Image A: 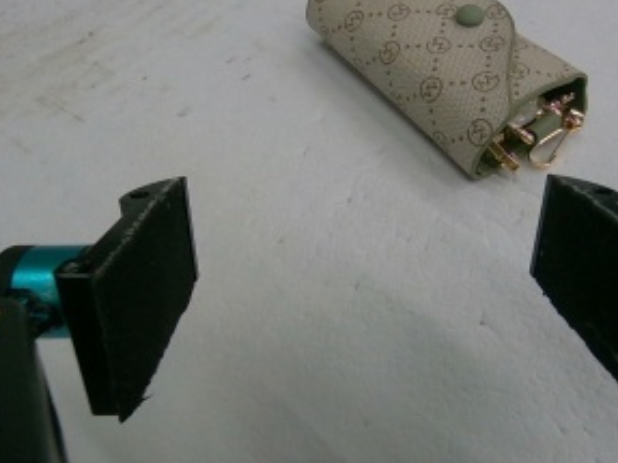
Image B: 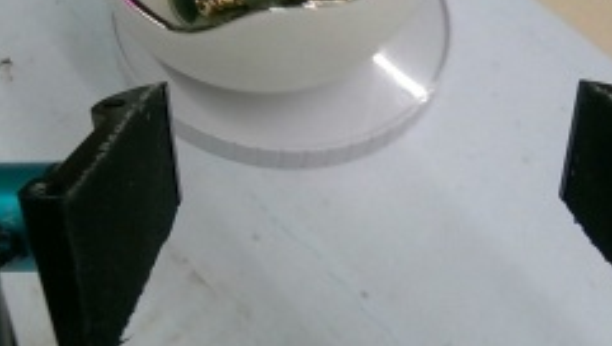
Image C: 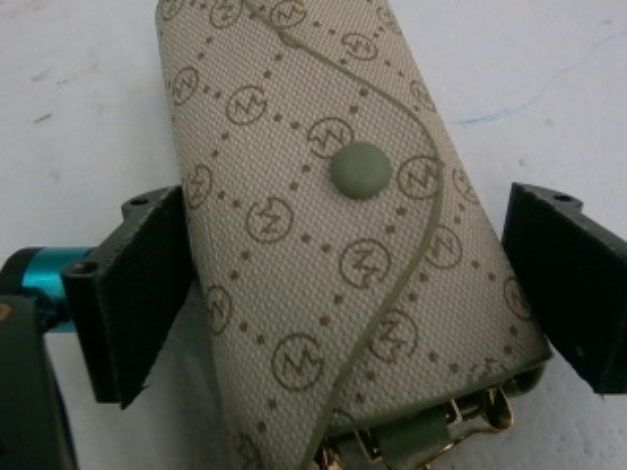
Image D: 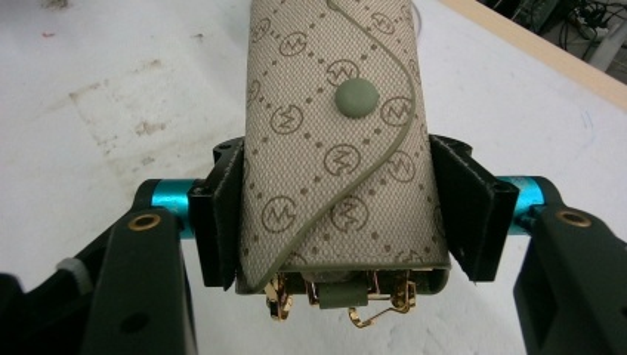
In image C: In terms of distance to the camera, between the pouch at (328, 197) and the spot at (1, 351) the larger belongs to the pouch at (328, 197).
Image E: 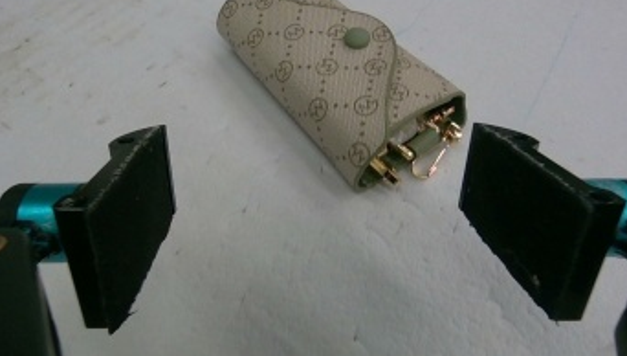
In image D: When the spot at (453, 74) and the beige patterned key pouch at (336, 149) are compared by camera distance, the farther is the spot at (453, 74).
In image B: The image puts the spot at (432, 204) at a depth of 24.4cm.
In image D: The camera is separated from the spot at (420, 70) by 29.1cm.
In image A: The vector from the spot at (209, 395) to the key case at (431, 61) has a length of 12.8cm.
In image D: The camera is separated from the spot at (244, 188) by 9.3cm.
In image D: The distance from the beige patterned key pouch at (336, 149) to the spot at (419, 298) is 13.2cm.
